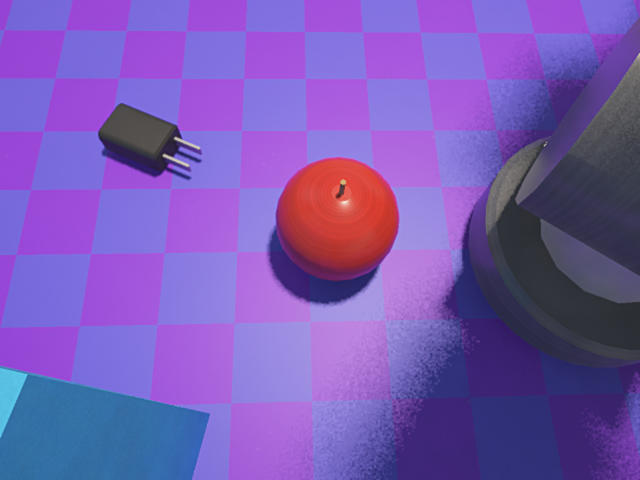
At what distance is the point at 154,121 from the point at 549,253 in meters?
0.224

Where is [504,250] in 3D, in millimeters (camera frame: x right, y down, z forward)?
(91, 5, 237)

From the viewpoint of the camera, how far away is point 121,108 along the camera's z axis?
279 mm

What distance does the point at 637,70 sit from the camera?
148 millimetres

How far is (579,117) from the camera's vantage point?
0.185 meters

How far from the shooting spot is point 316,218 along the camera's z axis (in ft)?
0.715

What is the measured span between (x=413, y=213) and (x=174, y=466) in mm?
178

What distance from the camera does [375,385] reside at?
244 mm

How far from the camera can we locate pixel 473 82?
31.8 cm

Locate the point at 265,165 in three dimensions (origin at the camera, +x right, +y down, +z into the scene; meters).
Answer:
(-0.033, -0.045, 0.290)

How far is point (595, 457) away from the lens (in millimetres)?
235

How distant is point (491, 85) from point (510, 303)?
156 mm

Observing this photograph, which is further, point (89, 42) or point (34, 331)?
point (89, 42)

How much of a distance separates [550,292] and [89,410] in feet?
0.666

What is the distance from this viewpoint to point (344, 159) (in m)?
0.235

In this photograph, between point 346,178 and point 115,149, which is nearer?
point 346,178

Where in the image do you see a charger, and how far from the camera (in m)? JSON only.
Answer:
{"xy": [144, 138], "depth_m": 0.272}

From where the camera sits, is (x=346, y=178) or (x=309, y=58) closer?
(x=346, y=178)
